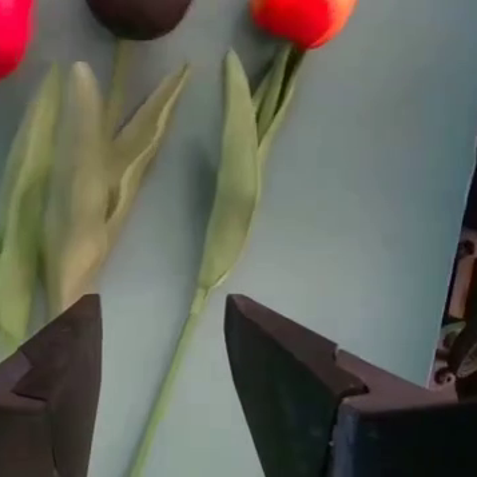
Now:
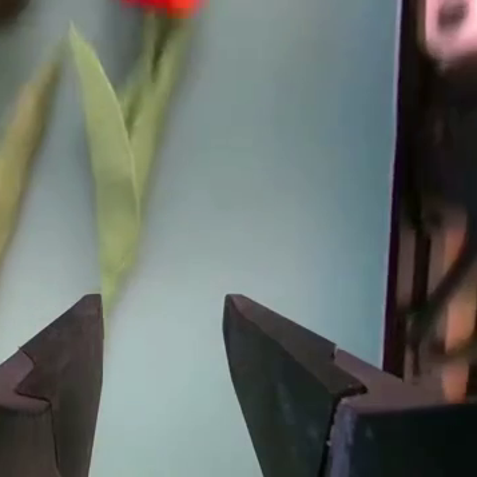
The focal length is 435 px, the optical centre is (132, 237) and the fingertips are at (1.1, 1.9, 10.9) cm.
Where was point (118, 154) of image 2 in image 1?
[247, 170]
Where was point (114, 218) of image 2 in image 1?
[225, 232]
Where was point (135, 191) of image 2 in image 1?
[254, 206]
